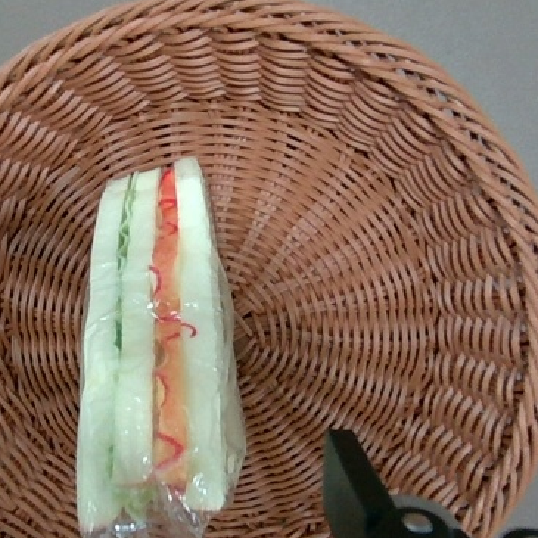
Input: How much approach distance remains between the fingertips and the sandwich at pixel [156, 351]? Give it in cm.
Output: 3.9
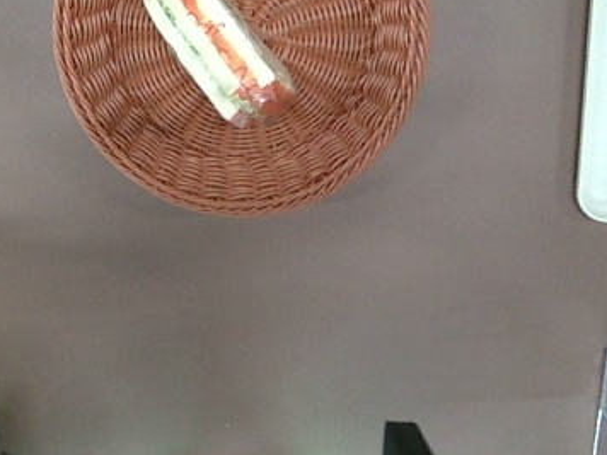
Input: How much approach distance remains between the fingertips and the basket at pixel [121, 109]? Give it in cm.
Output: 42.3
